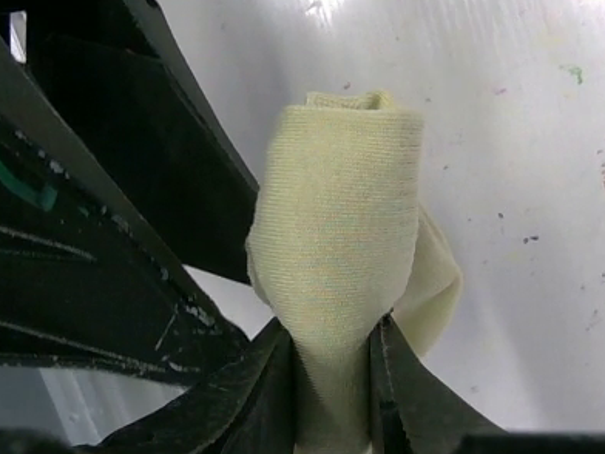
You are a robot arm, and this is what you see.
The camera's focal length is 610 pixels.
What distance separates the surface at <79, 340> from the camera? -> Seen from the camera, the surface at <79, 340> lies at a depth of 4.9 inches.
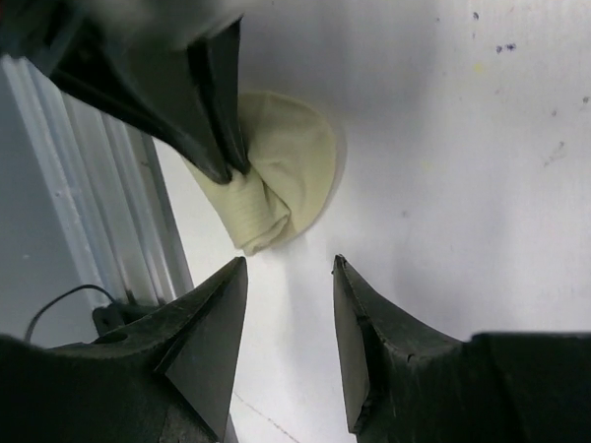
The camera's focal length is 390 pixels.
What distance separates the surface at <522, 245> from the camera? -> Seen from the camera, the surface at <522, 245> lies at a depth of 6.2 inches.
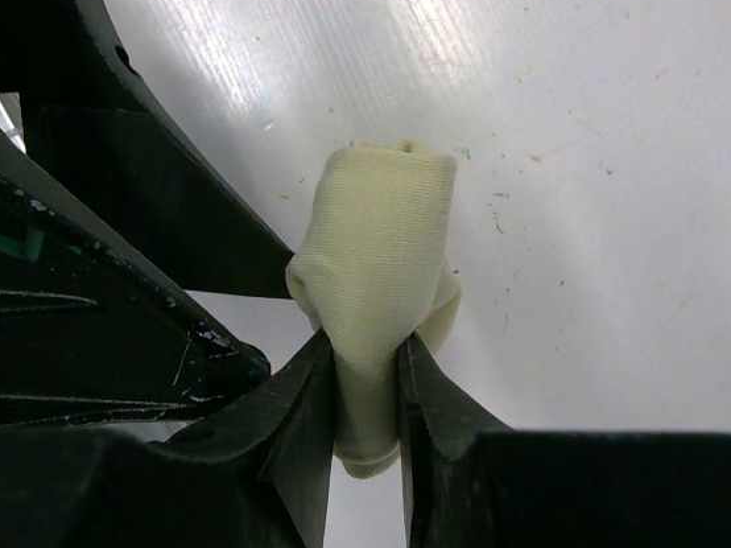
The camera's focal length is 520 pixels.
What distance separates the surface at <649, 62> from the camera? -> Seen from the camera, the surface at <649, 62> lies at a depth of 10.6 inches.
